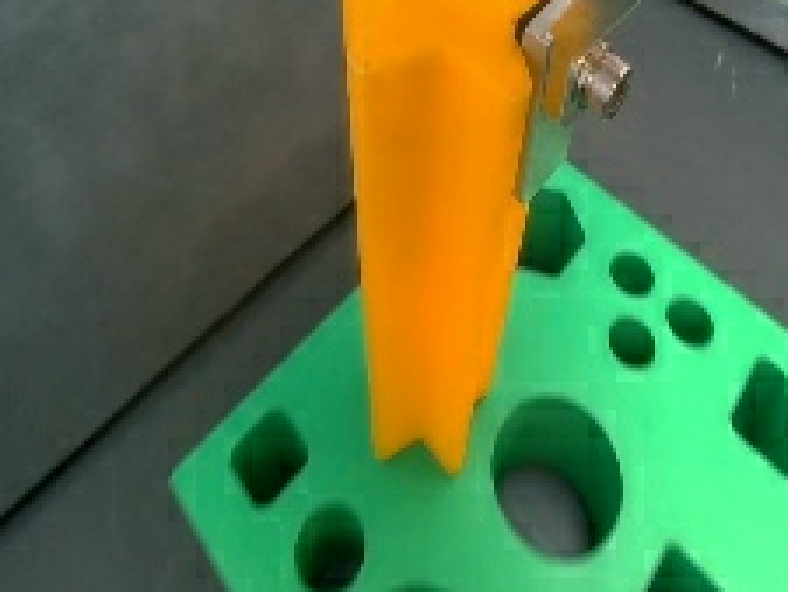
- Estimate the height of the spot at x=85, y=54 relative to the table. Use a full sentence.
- The spot at x=85, y=54 is 102 millimetres above the table.
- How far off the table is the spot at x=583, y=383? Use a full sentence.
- The spot at x=583, y=383 is 50 millimetres above the table.
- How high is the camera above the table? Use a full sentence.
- The lens's height over the table is 261 millimetres.
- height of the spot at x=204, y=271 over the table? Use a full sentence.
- The spot at x=204, y=271 is 24 millimetres above the table.
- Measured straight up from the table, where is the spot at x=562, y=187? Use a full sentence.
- Measured up from the table, the spot at x=562, y=187 is at 50 millimetres.
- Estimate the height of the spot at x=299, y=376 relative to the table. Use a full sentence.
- The spot at x=299, y=376 is 50 millimetres above the table.
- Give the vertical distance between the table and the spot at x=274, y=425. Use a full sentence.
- Measured up from the table, the spot at x=274, y=425 is at 43 millimetres.
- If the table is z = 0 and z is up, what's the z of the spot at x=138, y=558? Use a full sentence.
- Relative to the table, the height of the spot at x=138, y=558 is 0 millimetres.
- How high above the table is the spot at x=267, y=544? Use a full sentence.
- Measured up from the table, the spot at x=267, y=544 is at 50 millimetres.
